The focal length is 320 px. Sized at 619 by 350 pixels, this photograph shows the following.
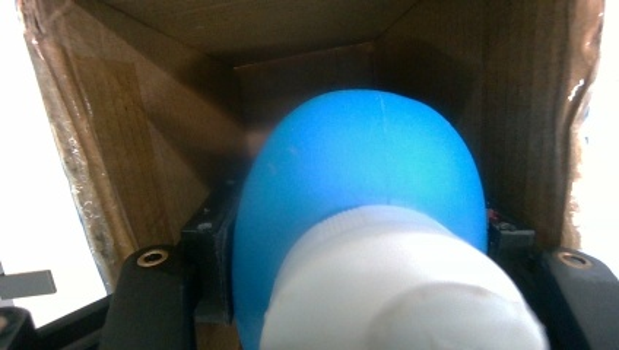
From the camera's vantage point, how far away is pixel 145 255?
2.75 inches

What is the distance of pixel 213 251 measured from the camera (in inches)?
2.88

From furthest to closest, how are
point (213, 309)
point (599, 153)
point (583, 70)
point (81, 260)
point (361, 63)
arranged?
point (81, 260), point (599, 153), point (361, 63), point (213, 309), point (583, 70)

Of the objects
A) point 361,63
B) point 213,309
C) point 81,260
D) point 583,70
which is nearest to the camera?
point 583,70

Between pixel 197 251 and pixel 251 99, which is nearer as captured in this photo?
pixel 197 251

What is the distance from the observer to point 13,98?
0.23 metres

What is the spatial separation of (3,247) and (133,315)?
0.960 feet

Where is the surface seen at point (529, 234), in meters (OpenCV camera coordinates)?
(0.051, 0.014, 0.073)

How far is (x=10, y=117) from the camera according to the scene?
0.762ft

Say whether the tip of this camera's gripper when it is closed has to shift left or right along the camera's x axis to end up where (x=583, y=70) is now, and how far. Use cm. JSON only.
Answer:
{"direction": "right", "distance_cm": 3.8}

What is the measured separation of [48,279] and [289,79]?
25.6 cm

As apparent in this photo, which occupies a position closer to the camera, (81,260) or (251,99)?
(251,99)

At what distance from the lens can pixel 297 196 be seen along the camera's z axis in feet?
0.23

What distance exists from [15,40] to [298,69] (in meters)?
0.20

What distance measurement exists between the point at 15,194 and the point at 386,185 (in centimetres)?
30.2

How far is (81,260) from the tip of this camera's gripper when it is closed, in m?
0.25

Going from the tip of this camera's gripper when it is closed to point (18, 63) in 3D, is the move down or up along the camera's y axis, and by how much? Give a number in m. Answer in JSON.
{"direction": "up", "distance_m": 0.087}

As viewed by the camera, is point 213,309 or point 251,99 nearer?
point 213,309

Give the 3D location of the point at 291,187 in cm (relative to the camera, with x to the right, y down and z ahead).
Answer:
(-0.4, 0.3, 7.2)

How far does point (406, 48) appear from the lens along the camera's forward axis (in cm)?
14.6

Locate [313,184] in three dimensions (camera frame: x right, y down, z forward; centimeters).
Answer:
(0.1, 0.2, 7.1)

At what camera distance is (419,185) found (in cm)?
7.2

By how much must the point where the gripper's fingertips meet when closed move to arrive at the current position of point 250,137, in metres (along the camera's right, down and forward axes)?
(-0.050, -0.033, 0.102)

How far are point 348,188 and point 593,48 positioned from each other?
0.161 feet

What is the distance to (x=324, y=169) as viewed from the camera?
7.0cm

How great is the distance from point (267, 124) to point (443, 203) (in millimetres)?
159

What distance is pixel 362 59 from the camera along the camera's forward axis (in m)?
0.21
